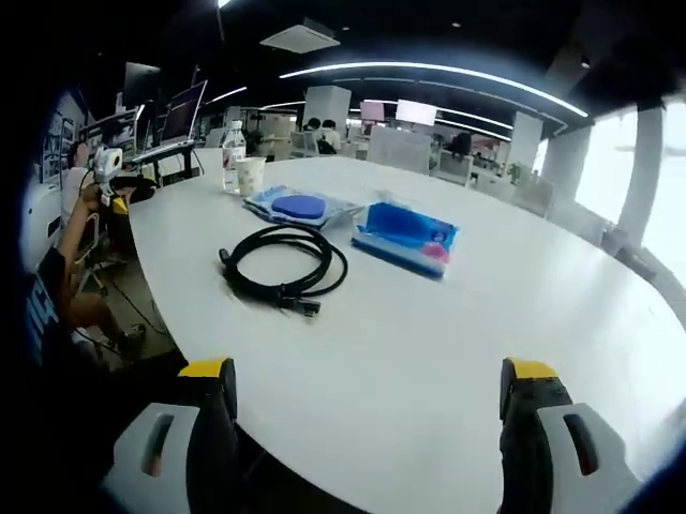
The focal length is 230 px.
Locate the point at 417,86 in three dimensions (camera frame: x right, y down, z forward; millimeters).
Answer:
(1111, -3581, 3531)

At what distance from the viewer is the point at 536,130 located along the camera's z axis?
12.258ft

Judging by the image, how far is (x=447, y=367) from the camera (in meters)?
0.162

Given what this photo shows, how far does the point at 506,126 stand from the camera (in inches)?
147.81

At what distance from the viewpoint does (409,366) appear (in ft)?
0.529

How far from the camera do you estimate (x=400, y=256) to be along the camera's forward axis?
287mm

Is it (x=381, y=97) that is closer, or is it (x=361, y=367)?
(x=361, y=367)

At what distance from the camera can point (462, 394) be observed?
140 mm

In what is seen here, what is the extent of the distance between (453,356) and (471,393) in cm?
3.9

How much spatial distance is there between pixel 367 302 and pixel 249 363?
0.124 metres

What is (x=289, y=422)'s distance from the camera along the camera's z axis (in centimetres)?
11.1

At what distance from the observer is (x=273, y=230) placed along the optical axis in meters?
0.308

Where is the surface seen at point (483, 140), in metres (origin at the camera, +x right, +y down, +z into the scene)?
(2.642, -2.642, 3.958)

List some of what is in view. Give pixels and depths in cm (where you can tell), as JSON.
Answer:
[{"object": "table", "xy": [429, 353], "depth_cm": 17.3}, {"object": "cable", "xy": [283, 266]}]

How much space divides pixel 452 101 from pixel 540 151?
8.759 feet

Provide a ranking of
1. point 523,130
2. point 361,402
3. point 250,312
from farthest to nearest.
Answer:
point 523,130
point 250,312
point 361,402

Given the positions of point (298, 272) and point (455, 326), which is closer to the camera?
point (455, 326)

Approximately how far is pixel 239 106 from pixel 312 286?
18.618 feet
